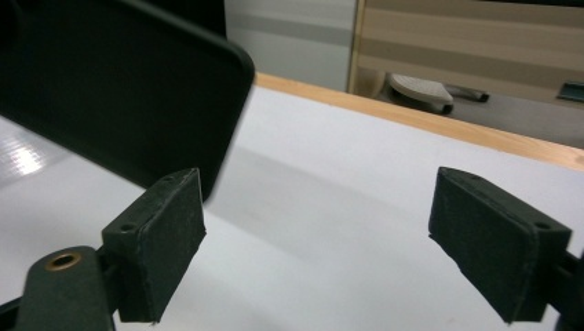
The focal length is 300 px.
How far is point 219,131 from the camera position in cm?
12.6

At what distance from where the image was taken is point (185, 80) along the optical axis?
0.119 meters

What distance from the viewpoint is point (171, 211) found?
0.076 metres

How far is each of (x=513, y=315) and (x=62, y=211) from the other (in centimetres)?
29.9

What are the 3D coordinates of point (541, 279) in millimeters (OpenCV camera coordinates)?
(54, 24, 64)

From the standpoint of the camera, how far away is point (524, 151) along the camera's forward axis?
35.1 cm

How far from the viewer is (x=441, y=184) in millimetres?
91

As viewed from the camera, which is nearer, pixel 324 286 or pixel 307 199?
pixel 324 286

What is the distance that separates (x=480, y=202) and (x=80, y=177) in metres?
0.323

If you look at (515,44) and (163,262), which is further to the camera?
(515,44)

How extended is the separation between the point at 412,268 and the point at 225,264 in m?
0.127

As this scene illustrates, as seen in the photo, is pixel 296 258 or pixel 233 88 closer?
pixel 233 88

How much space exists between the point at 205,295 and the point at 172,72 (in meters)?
0.137

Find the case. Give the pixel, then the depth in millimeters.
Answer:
(117, 104), 127 millimeters

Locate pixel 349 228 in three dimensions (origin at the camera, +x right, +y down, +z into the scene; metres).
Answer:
(0.044, 0.048, 0.230)

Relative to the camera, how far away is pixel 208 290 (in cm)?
19.0

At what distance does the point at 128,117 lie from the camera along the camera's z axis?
12.7cm

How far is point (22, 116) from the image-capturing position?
0.459 feet
